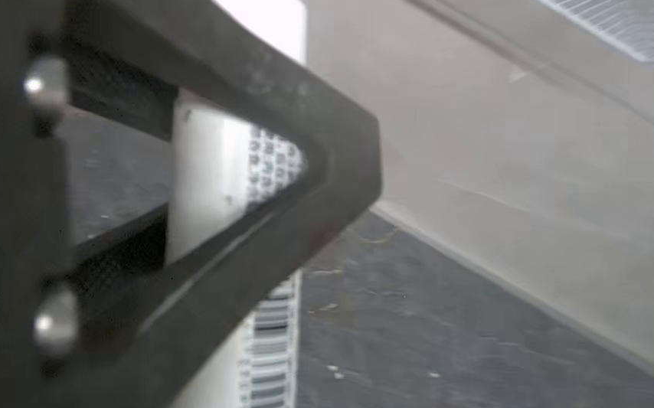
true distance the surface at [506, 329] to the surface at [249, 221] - 59.4 cm
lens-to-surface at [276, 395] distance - 8.8 cm
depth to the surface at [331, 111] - 8.7 cm
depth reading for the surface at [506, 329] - 62.3 cm
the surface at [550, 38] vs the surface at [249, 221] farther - the surface at [550, 38]
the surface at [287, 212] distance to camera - 7.9 cm
